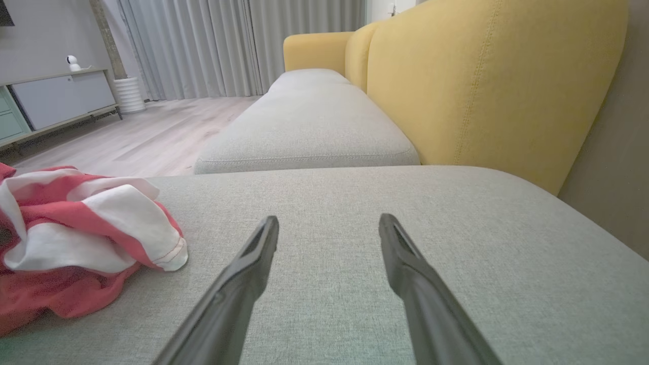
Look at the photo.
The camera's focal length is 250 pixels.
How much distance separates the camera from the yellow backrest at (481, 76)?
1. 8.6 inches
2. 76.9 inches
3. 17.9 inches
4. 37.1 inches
3
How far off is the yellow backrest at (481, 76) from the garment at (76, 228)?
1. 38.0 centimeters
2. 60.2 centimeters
2
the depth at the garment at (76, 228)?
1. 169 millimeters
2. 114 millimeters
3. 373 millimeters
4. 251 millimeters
1
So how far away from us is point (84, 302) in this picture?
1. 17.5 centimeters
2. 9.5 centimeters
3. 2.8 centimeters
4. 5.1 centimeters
1
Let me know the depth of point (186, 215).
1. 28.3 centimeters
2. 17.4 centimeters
1
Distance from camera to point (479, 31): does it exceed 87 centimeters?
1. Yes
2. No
2
